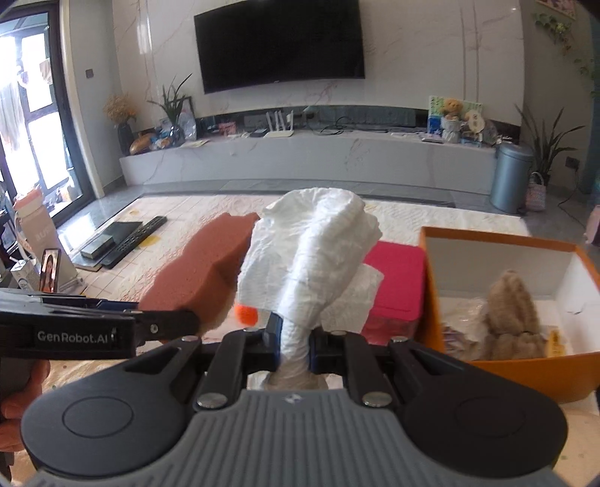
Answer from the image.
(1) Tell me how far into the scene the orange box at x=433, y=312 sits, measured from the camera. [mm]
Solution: The orange box at x=433, y=312 sits about 237 mm away.
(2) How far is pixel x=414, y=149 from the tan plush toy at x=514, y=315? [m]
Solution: Just about 1.560 m.
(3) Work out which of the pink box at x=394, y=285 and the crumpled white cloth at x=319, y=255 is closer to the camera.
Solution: Going with the crumpled white cloth.
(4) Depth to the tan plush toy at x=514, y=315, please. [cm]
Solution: Close to 22.3 cm.
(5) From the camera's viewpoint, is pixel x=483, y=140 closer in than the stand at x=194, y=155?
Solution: Yes
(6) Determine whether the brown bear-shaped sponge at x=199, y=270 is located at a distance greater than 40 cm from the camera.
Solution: No
